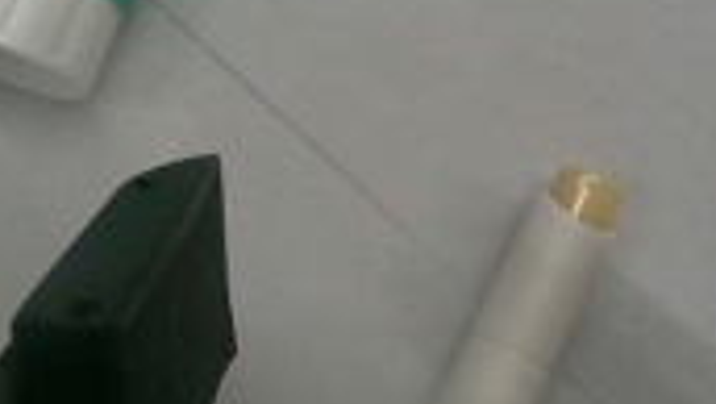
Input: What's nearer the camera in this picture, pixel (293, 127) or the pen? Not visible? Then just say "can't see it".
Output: The pen.
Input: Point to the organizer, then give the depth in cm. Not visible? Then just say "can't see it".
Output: can't see it
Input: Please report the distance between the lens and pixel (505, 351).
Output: ~12.4 cm.
